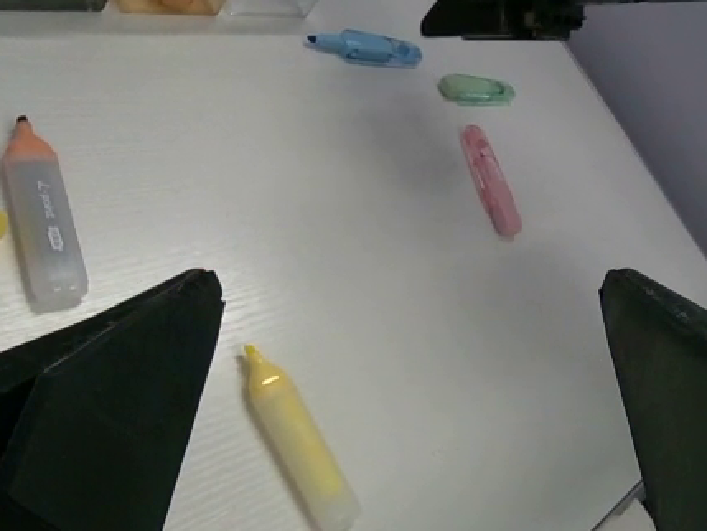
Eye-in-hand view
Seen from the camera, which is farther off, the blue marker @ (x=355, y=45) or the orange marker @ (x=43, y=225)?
The blue marker is deeper.

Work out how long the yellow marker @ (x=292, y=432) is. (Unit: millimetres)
Estimated 103 mm.

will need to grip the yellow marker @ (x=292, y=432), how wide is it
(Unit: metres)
About 0.023 m across.

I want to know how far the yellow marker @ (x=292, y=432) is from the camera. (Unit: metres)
Roughly 0.321 m from the viewpoint.

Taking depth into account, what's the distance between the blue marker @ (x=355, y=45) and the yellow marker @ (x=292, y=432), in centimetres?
I get 31.9 cm.

